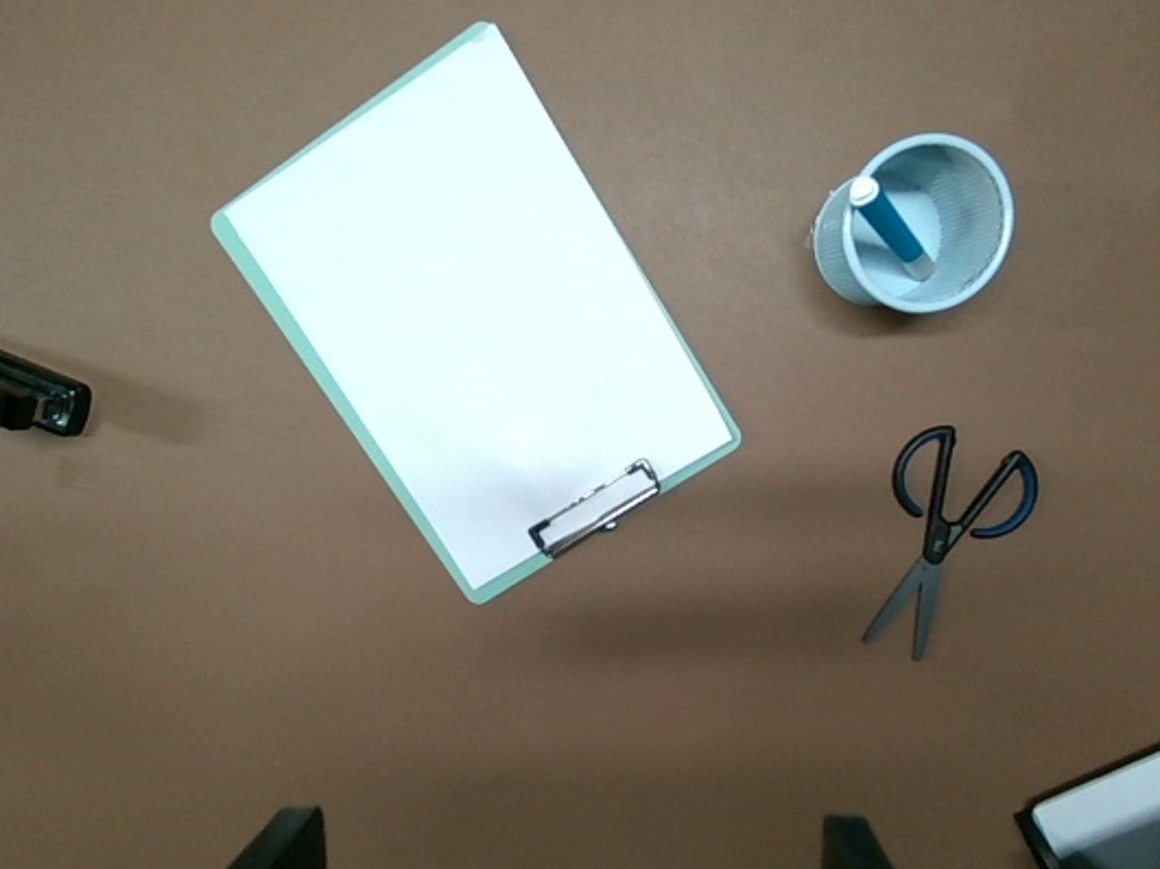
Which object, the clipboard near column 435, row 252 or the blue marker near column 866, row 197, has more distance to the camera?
the clipboard
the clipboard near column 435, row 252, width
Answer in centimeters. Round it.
22 centimeters
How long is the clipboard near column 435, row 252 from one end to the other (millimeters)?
308 millimeters
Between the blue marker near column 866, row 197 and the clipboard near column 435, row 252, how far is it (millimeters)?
273 millimeters
